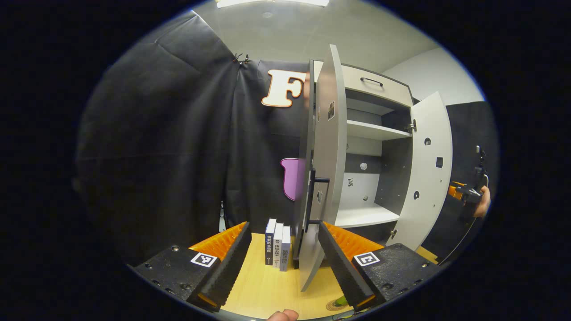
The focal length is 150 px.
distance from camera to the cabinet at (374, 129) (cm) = 50
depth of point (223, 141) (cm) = 66
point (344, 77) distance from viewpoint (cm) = 44
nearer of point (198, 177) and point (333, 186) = point (333, 186)
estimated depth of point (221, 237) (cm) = 10
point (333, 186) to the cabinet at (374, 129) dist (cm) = 45
